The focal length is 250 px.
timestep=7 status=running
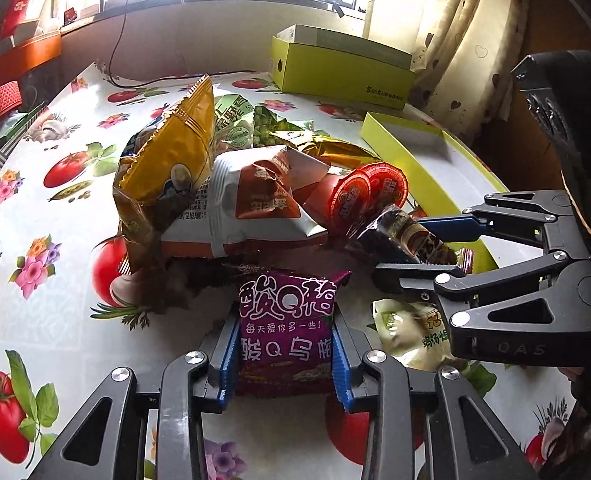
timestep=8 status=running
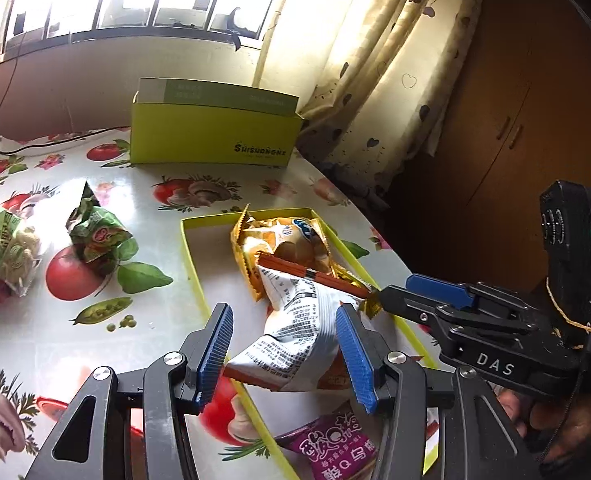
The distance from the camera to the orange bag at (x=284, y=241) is 19.4 cm.
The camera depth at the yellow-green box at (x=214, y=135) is 34.2 cm.
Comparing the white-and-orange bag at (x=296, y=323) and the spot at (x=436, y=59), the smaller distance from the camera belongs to the white-and-orange bag at (x=296, y=323).
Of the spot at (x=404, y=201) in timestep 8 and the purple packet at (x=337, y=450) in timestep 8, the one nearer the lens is the purple packet at (x=337, y=450) in timestep 8.
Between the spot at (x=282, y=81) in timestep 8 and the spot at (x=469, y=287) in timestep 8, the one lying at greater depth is the spot at (x=282, y=81) in timestep 8.
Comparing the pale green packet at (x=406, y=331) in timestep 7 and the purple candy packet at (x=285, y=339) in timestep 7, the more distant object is the pale green packet.
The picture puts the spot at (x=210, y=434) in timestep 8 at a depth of 12.2 cm.
